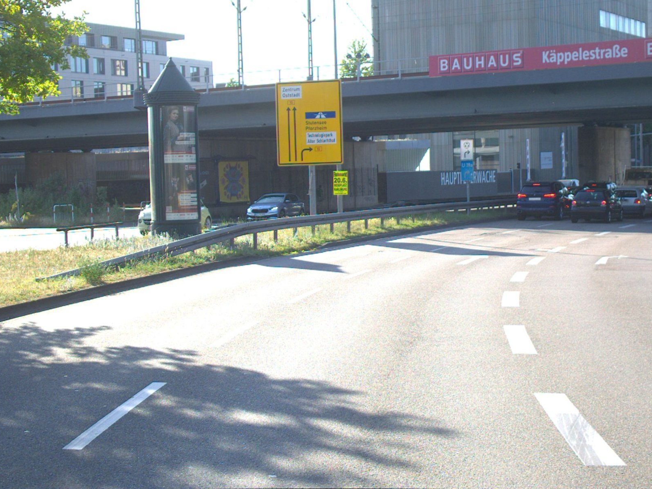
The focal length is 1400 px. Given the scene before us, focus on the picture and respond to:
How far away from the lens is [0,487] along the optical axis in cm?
763

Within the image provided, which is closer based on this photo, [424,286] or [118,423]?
[118,423]

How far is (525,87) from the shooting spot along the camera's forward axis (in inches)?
2632

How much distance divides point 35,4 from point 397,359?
1177cm

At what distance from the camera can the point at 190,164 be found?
41814mm

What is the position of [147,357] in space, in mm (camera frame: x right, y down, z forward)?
(-1802, 1133, 14072)

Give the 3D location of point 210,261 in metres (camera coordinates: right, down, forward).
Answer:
(-2.41, 0.36, 29.19)

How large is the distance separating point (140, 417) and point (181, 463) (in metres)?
1.82

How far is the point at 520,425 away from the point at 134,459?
3068 mm

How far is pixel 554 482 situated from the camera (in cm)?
815

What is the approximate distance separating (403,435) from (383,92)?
6026cm

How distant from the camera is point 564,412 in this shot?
423 inches

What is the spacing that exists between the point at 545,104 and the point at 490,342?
51793 millimetres

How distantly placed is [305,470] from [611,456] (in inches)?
80.0

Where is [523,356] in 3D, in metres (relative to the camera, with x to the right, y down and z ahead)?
(2.06, 1.16, 14.55)

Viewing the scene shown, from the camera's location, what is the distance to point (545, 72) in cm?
6404

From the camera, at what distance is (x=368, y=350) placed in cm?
1496

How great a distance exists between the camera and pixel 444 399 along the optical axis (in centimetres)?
1144

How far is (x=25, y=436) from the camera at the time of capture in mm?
9284

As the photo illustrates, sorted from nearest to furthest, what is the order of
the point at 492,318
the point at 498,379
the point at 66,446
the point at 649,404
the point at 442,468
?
1. the point at 442,468
2. the point at 66,446
3. the point at 649,404
4. the point at 498,379
5. the point at 492,318

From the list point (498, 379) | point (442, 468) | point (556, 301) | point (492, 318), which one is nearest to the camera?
point (442, 468)

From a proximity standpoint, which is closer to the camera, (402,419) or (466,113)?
(402,419)
